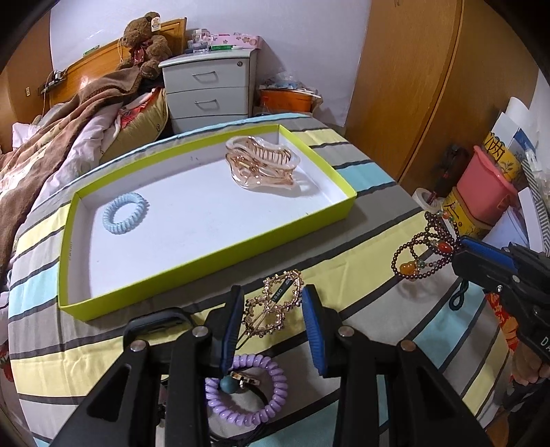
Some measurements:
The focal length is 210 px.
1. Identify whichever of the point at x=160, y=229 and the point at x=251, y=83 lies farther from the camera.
The point at x=251, y=83, by depth.
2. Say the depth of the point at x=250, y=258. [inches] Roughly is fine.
Looks like 7 in.
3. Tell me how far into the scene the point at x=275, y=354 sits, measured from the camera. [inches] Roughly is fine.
Close to 5 in.
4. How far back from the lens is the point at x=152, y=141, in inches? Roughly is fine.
Roughly 29 in from the viewpoint.
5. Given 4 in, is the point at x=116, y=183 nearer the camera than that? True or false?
false
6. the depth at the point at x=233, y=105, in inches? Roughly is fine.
Roughly 31 in.
